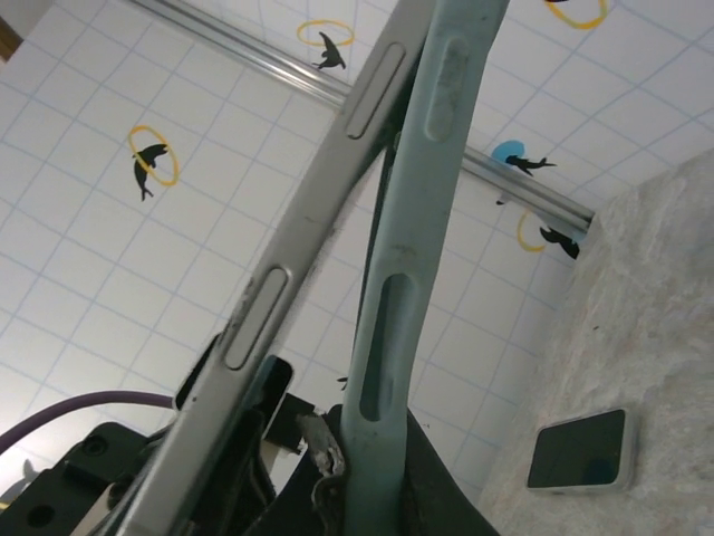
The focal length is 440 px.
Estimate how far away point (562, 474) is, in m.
0.431
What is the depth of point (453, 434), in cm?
66.6
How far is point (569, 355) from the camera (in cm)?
54.9
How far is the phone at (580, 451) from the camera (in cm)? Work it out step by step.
Real span: about 7.2 cm
Endpoints: (579, 418), (583, 492)
Apparent span = sqrt((583 - 579)^2 + (492 - 418)^2) = 74 px
Distance from the camera = focal length * real span / apparent span = 440 * 7.2 / 74 = 42.8 cm
